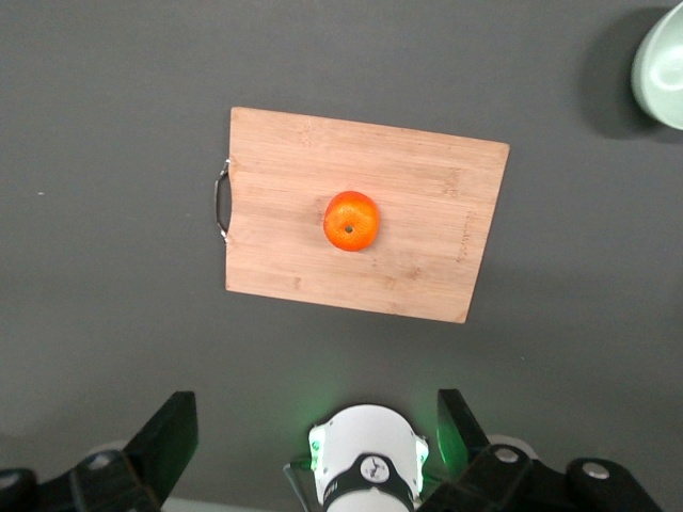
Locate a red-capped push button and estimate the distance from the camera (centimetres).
I can't find the red-capped push button in this picture.
What's the straight distance from the spot at pixel (340, 54) over to the spot at pixel (255, 56)?
9.9 centimetres
How far is the spot at pixel (107, 276) from the board at pixel (427, 182)?
45.5 centimetres
Give a pixel on the orange, and its distance along the optical axis in centimetres.
(351, 221), 46.4 centimetres
